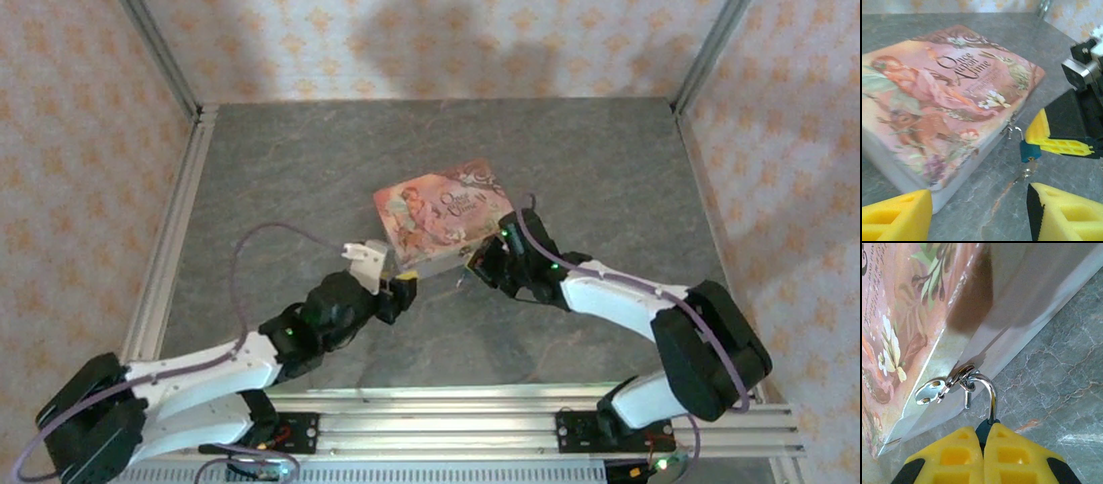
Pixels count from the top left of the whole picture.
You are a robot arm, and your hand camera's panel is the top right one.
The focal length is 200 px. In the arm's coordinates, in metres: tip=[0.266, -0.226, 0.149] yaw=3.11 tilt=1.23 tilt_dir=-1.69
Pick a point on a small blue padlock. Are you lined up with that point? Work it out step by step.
Small blue padlock: pixel (1030, 150)
Spot straight below the gripper: (960, 226)
Gap right in the picture ≈ 0.075 m
Gap up in the picture ≈ 0.086 m
Picture right, in the arm's axes = (cos(yaw), sin(yaw)) = (cos(3.11), sin(3.11)) = (-1.000, 0.032)
Picture up, in the arm's axes = (-sin(yaw), cos(yaw)) = (-0.032, -1.000)
Move = gap right × picture right + gap up × picture up = 0.075 × (-1.000, 0.032) + 0.086 × (-0.032, -1.000) = (-0.078, -0.084) m
Goal = tip + move = (0.266, -0.226) + (-0.078, -0.084) = (0.188, -0.310) m
Length of the move = √((-0.078)² + (-0.084)²) = 0.115 m
Lined up (within 0.02 m)? 0.115 ≥ 0.02, so no
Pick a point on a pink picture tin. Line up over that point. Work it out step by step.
Pink picture tin: pixel (929, 101)
Spot straight below the gripper: (960, 226)
Gap right in the picture ≈ -0.041 m
Gap up in the picture ≈ 0.114 m
Picture right, in the arm's axes = (cos(yaw), sin(yaw)) = (cos(3.11), sin(3.11)) = (-1.000, 0.032)
Picture up, in the arm's axes = (-sin(yaw), cos(yaw)) = (-0.032, -1.000)
Move = gap right × picture right + gap up × picture up = -0.041 × (-1.000, 0.032) + 0.114 × (-0.032, -1.000) = (0.037, -0.115) m
Goal = tip + move = (0.266, -0.226) + (0.037, -0.115) = (0.303, -0.341) m
Length of the move = √(0.037² + (-0.115)²) = 0.121 m
Lined up before the move (within 0.02 m)? 0.121 ≥ 0.02, so no
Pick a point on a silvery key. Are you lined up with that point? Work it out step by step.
Silvery key: pixel (1029, 168)
Spot straight below the gripper: (960, 226)
Gap right in the picture ≈ 0.105 m
Gap up in the picture ≈ 0.104 m
Picture right, in the arm's axes = (cos(yaw), sin(yaw)) = (cos(3.11), sin(3.11)) = (-1.000, 0.032)
Picture up, in the arm's axes = (-sin(yaw), cos(yaw)) = (-0.032, -1.000)
Move = gap right × picture right + gap up × picture up = 0.105 × (-1.000, 0.032) + 0.104 × (-0.032, -1.000) = (-0.108, -0.101) m
Goal = tip + move = (0.266, -0.226) + (-0.108, -0.101) = (0.158, -0.327) m
Length of the move = √((-0.108)² + (-0.101)²) = 0.148 m
Lined up (within 0.02 m)? 0.148 ≥ 0.02, so no
